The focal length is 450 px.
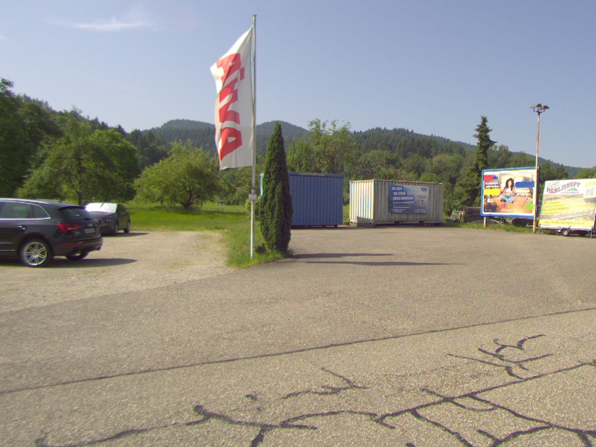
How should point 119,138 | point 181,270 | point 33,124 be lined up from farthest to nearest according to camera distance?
point 119,138 → point 33,124 → point 181,270

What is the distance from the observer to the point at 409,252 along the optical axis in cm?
1287

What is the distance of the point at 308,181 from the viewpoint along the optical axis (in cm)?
2460

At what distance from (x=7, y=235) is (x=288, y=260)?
271 inches

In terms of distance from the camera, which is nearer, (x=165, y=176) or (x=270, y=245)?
(x=270, y=245)

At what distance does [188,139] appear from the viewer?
39.9 metres

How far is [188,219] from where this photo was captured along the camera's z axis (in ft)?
111

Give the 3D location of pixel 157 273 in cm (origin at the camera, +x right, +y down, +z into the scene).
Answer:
(-291, 100, 992)

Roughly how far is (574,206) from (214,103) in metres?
19.1

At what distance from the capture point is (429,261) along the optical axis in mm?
11447

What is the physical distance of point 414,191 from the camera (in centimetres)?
2795

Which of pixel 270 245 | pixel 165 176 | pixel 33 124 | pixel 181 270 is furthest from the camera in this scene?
pixel 33 124

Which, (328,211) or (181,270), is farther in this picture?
(328,211)

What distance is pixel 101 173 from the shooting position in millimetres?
49416

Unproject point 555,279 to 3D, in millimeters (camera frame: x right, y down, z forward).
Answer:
(5633, 1190, 9266)

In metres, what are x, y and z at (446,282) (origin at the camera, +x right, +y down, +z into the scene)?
(3.03, 1.17, 8.85)

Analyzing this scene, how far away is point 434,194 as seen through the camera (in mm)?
28989

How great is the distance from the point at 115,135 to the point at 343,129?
51501mm

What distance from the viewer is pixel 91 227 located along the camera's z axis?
43.0ft

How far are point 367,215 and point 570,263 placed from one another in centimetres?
1576

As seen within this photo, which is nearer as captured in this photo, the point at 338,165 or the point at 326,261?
the point at 326,261

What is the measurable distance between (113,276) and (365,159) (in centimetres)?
3572

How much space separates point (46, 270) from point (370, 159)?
34.9 m
